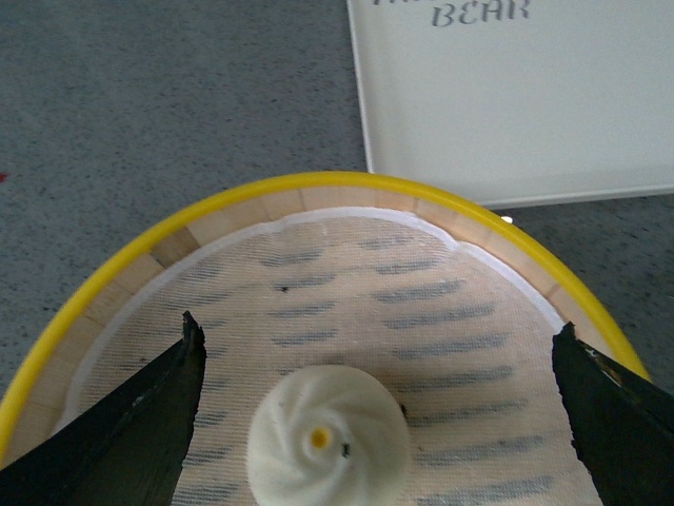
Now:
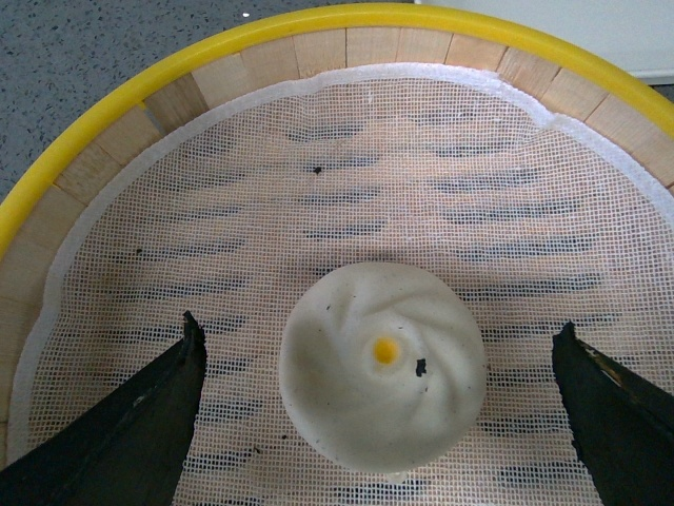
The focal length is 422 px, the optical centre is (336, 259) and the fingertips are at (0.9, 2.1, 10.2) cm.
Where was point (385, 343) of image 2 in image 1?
[320, 432]
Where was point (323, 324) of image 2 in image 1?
[277, 417]
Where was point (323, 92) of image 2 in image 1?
[288, 228]
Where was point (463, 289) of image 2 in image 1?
[401, 383]
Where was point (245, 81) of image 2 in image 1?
[228, 226]
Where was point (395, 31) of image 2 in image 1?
[335, 188]
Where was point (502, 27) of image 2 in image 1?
[409, 186]
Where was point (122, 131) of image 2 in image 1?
[134, 269]
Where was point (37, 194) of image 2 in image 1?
[69, 323]
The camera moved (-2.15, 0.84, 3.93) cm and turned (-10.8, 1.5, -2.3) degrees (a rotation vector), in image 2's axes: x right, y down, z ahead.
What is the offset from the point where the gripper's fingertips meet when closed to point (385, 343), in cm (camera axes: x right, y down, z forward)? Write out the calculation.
Match in image 1: (320, 432)
Lens distortion: small
Without the rotation = (320, 432) rotated by (10.8, -1.5, 2.3) degrees = (305, 344)
Shift in x = 305 - 385 = -80 px
Pixels from centre = 305 - 336 = -31 px
Depth = (focal length × move right - pixels from centre × move ahead) / shift = (422 × (-2.15) - (-31) × 3.93) / (-80) = (-907.3 - (-121.83)) / (-80) = -785.47 / (-80) = 9.8 cm
Right of the camera = (x - centre x) × depth / focal length = (385 - 336) × 9.8 / 422 = 1.1 cm
Down from the camera = (y - centre y) × depth / focal length = (343 - 259) × 9.8 / 422 = 2.0 cm
Offset = (right, down, depth) - fingertips = (1.1, 2.0, 9.8) - (0.9, 2.1, 10.2) = (0.2, -0.1, -0.4) cm
If I closed now, would that point be between the fingertips? yes
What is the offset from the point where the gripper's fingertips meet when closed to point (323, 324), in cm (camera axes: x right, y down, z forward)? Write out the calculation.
Match in image 1: (277, 417)
Lens distortion: small
Without the rotation = (277, 417) rotated by (10.8, -1.5, 2.3) degrees = (264, 329)
Shift in x = 264 - 323 = -59 px
Pixels from centre = 264 - 336 = -72 px
Depth = (focal length × move right - pixels from centre × move ahead) / shift = (422 × (-2.15) - (-72) × 3.93) / (-59) = (-907.3 - (-282.96)) / (-59) = -624.34 / (-59) = 10.6 cm
Right of the camera = (x - centre x) × depth / focal length = (323 - 336) × 10.6 / 422 = -0.3 cm
Down from the camera = (y - centre y) × depth / focal length = (324 - 259) × 10.6 / 422 = 1.6 cm
Offset = (right, down, depth) - fingertips = (-0.3, 1.6, 10.6) - (0.9, 2.1, 10.2) = (-1.2, -0.5, 0.4) cm
If I closed now, would that point be between the fingertips? maybe
